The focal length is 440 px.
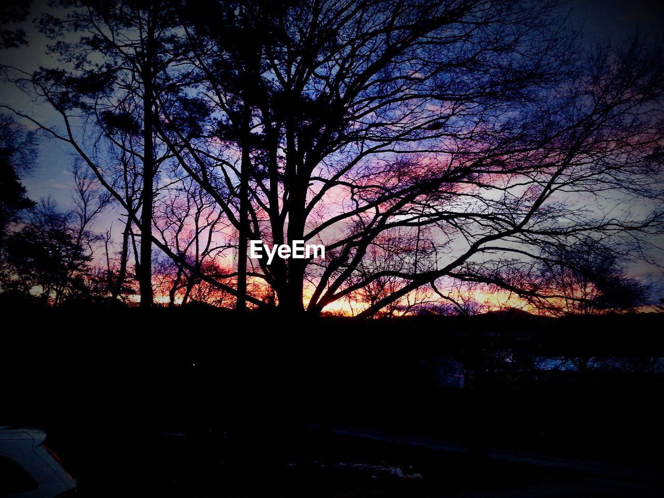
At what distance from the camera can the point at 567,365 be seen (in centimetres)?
1320

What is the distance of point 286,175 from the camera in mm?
11133

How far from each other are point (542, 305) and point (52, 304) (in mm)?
12993

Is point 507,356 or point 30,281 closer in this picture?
point 507,356

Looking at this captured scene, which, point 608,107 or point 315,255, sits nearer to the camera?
point 608,107

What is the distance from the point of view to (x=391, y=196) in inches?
427

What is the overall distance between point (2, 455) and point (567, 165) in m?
10.2

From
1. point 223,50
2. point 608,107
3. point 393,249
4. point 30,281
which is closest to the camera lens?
point 608,107

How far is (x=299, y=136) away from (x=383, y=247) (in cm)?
390

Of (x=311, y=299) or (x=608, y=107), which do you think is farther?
(x=311, y=299)

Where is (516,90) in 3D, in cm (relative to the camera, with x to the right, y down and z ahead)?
(408, -351, 966)

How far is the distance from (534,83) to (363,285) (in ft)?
19.3

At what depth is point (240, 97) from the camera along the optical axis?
439 inches

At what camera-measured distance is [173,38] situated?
11820mm

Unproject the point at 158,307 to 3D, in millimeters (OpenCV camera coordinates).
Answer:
(-4594, 1550, 11625)

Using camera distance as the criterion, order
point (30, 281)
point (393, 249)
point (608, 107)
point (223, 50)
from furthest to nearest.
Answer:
point (30, 281) → point (393, 249) → point (223, 50) → point (608, 107)

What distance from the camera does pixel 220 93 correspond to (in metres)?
11.5

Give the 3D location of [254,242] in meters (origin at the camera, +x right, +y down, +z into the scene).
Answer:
(-1.98, -0.17, 11.18)

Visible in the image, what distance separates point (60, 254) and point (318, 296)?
23.6m

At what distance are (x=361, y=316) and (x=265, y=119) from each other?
5.50 m

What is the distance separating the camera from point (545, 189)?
31.1 feet

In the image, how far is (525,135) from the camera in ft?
31.9

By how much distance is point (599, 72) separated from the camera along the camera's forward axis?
358 inches
